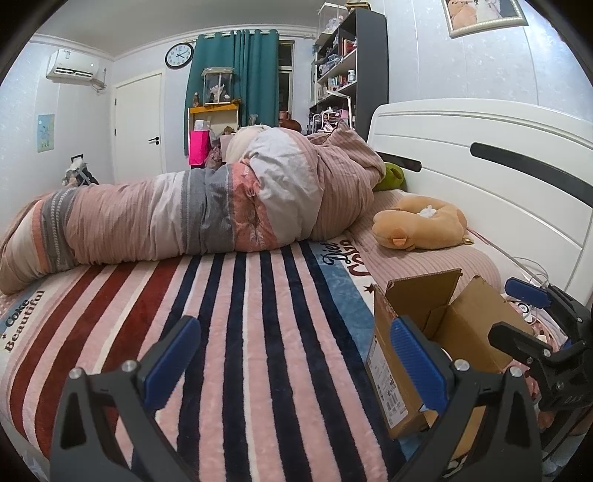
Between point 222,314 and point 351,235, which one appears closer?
point 222,314

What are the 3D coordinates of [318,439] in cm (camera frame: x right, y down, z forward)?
(3.0, 25.1, 22.4)

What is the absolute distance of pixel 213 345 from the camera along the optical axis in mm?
368

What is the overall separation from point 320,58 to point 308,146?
2370 millimetres

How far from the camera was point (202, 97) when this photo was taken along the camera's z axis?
2188 mm

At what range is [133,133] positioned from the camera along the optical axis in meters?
2.296

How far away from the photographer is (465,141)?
613 millimetres

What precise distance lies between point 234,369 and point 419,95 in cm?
151.6

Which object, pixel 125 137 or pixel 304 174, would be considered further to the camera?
pixel 125 137

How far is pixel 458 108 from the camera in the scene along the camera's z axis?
60.6 cm

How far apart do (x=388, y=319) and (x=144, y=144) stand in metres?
3.499

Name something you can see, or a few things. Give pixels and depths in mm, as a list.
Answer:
- box (393, 375): 225 mm
- rolled pink-grey duvet (208, 211): 587 mm
- white headboard (482, 178): 566 mm

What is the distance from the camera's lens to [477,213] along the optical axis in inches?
23.65

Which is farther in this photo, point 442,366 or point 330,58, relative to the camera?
point 330,58

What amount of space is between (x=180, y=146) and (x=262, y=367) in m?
3.129

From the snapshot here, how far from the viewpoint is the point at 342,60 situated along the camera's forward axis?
1320 mm

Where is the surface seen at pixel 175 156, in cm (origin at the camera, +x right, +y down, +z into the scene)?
(-165.2, -129.0, 261.4)

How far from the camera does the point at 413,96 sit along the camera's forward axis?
1018 mm
